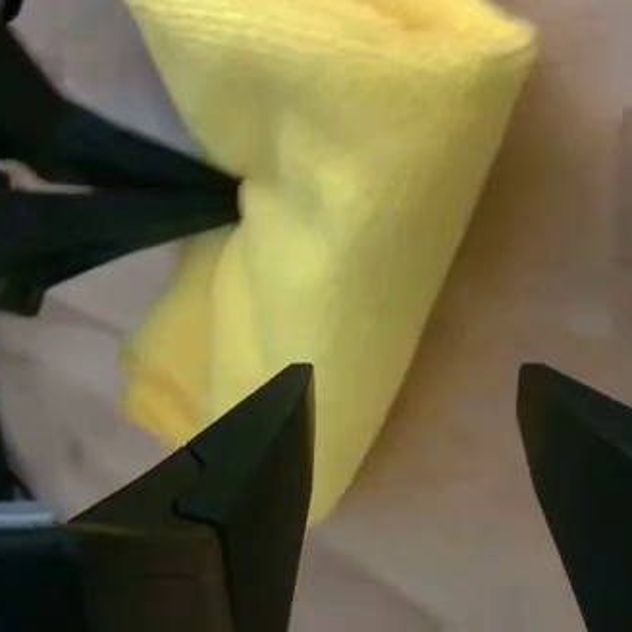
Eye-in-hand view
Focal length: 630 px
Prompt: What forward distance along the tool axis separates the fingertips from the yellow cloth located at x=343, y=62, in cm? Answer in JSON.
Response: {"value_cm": 3.2}

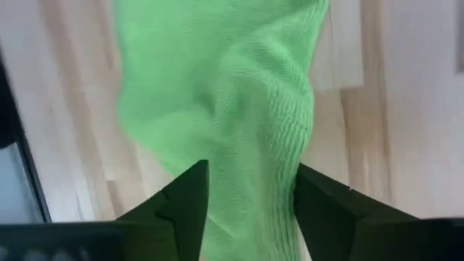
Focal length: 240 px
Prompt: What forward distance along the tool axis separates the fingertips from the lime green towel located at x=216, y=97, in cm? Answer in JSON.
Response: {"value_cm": 6.1}

